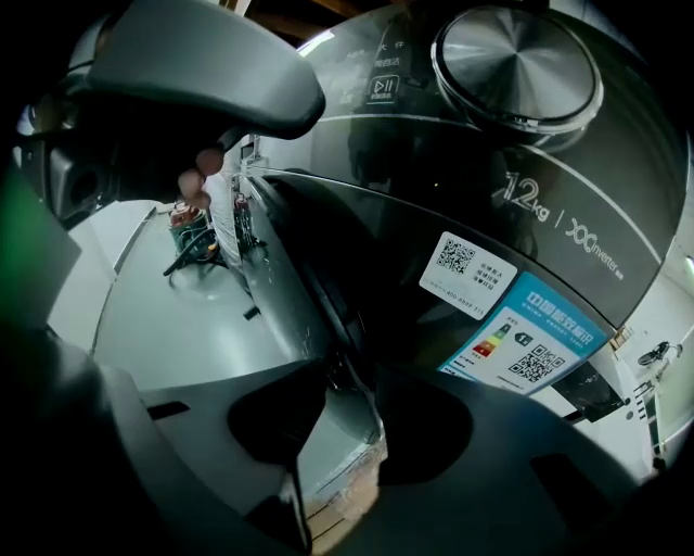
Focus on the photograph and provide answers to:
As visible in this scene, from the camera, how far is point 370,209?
95mm

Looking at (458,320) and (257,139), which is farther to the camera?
(257,139)

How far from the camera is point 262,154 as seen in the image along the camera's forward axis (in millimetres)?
168

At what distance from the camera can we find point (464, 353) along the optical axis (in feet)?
0.27

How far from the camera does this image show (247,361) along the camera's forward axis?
25.06 inches

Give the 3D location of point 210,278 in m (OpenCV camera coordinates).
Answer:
(-0.991, -0.010, 0.969)

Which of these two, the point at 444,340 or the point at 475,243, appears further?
the point at 444,340

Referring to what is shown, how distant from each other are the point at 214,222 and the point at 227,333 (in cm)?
65.3

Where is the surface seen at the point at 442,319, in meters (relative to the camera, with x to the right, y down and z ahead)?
(0.054, 0.023, 0.087)

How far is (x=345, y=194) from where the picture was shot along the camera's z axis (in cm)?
10.4

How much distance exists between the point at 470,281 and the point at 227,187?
32.69 inches

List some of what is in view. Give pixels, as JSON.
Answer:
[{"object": "dark curved door", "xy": [358, 272]}, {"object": "knob", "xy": [522, 61]}]

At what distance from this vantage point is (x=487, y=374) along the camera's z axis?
0.08 metres

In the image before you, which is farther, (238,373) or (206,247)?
(206,247)

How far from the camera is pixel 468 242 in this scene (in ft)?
0.21

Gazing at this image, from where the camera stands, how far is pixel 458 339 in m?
0.08

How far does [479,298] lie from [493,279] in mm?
12

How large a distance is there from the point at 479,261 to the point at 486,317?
0.03m
